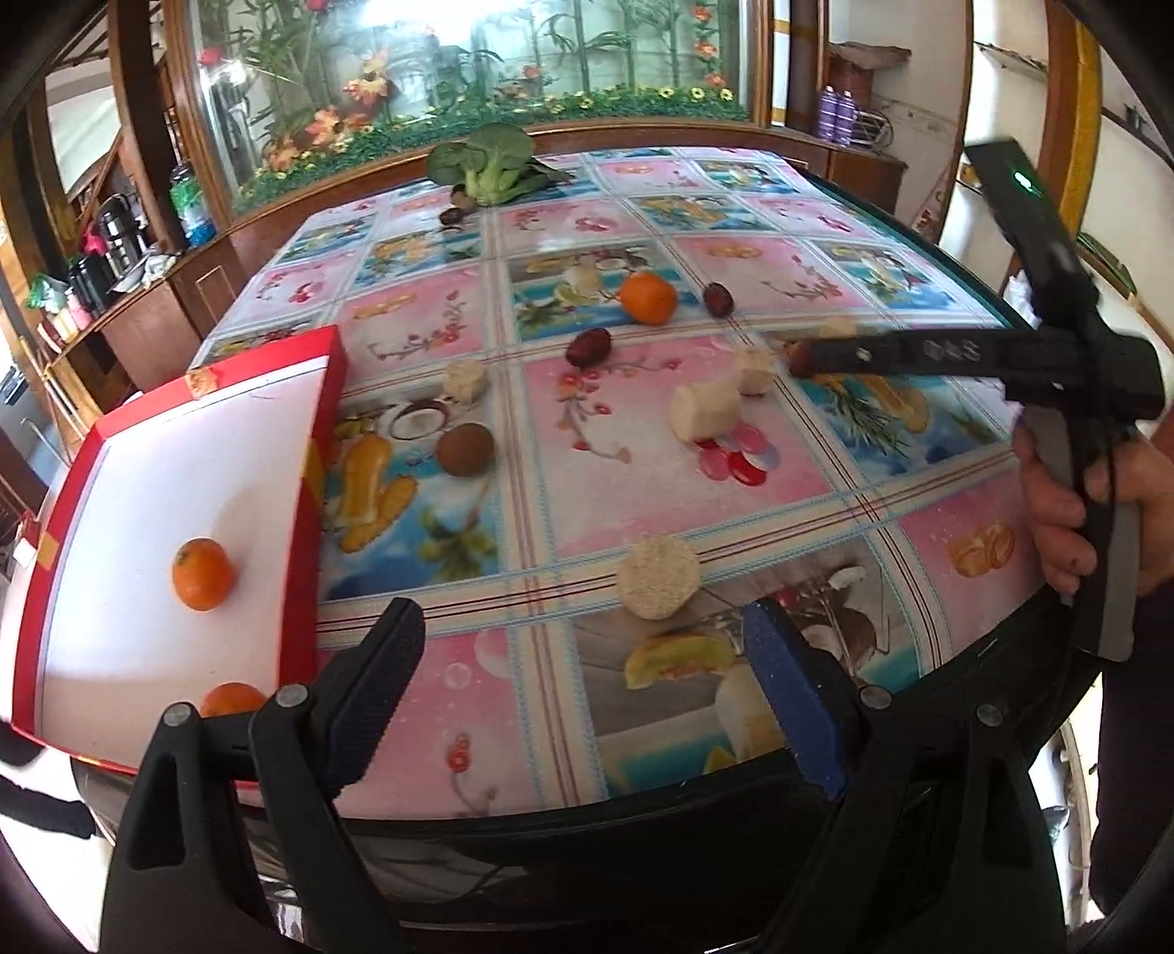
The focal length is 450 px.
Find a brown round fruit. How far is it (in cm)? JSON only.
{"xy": [462, 448], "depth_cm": 18.7}
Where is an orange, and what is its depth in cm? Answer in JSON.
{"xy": [646, 296], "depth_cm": 24.5}
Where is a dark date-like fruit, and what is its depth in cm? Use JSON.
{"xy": [588, 349], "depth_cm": 23.4}
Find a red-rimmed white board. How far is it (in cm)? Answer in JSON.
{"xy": [226, 465], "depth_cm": 20.5}
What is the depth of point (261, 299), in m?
0.356
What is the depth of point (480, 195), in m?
0.430
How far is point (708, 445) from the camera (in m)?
0.200
